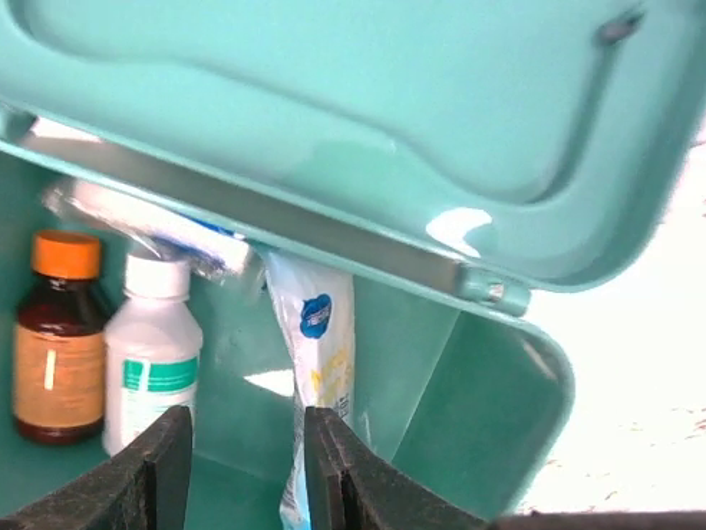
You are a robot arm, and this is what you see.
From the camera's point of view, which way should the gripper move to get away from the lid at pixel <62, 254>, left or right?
right
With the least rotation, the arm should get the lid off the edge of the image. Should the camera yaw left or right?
right
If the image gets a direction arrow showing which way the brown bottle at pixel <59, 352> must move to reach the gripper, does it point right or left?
right
